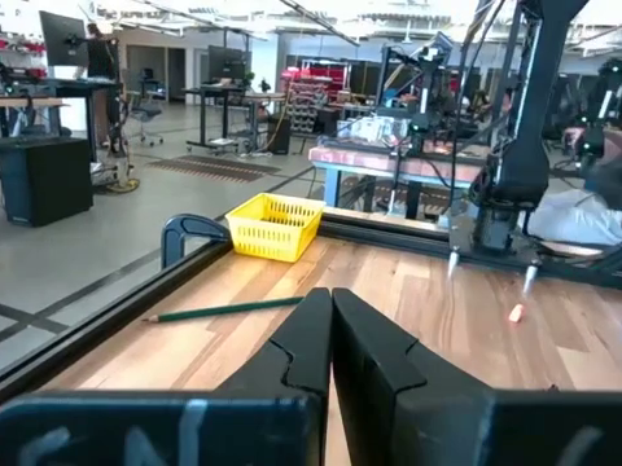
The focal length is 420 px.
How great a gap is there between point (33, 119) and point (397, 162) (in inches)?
126.17

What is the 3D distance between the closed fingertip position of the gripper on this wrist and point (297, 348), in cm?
4.0

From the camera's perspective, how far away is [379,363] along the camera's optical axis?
66 millimetres

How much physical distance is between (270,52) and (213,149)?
1364mm

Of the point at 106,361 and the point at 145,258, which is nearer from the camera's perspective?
the point at 106,361

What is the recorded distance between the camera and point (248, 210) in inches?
25.46

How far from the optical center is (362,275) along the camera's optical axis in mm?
567

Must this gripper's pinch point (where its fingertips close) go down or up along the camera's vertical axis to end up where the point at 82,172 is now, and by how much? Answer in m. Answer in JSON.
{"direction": "up", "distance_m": 0.489}

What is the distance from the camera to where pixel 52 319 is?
185.0 centimetres

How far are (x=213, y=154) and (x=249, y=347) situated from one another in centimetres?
512.9

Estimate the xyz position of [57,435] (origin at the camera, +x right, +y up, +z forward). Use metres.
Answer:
(-0.021, -0.017, 0.033)

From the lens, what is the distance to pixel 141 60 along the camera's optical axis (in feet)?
15.437

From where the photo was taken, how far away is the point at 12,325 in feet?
5.836

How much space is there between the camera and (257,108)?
4.926 metres

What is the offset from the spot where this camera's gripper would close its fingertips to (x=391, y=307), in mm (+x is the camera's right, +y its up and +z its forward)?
(86, -66, 377)

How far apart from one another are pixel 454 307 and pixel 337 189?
4.235 feet

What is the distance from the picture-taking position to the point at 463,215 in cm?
75.1

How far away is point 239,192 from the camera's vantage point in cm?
410.0

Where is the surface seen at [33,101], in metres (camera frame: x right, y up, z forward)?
(-2.093, 0.991, 3.074)

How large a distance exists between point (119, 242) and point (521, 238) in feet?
8.614

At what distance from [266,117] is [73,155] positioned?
8.010 feet

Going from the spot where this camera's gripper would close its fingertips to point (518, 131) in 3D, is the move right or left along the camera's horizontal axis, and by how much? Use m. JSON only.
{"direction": "right", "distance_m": 0.272}

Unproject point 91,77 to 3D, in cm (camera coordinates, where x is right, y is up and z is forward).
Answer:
(-199.0, 141.5, 372.4)

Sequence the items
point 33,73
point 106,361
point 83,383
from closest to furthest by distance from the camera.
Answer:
point 83,383
point 106,361
point 33,73

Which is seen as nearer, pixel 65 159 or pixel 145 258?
pixel 145 258

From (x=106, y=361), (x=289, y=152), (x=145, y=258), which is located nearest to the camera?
(x=106, y=361)

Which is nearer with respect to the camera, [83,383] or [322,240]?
[83,383]
